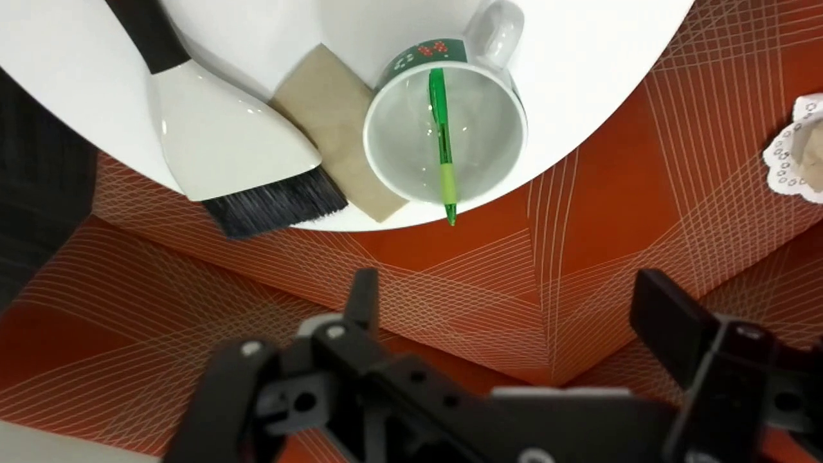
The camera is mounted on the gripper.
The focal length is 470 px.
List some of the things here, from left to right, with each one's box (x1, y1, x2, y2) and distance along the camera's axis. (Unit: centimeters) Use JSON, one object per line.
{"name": "orange patterned tablecloth", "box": [95, 0, 823, 384], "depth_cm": 101.4}
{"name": "black bristle brush", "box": [107, 0, 348, 239], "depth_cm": 44.2}
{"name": "brown paper napkin", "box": [269, 45, 408, 222], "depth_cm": 41.6}
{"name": "white mug", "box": [363, 0, 527, 206], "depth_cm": 40.1}
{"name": "green pen", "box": [429, 68, 457, 226], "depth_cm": 38.0}
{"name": "white paper doily", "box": [763, 93, 823, 204], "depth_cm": 77.8}

